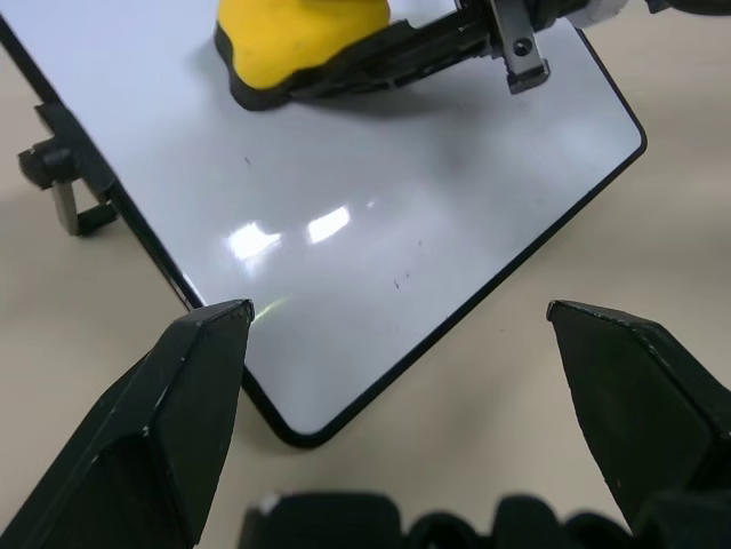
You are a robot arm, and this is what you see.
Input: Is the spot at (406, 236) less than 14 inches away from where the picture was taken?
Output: yes
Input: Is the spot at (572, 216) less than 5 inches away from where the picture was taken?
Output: no
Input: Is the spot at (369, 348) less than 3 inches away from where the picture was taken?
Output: no
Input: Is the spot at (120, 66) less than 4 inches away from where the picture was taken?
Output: no
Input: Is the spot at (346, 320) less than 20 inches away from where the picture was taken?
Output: yes
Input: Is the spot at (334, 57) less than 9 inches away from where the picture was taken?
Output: yes
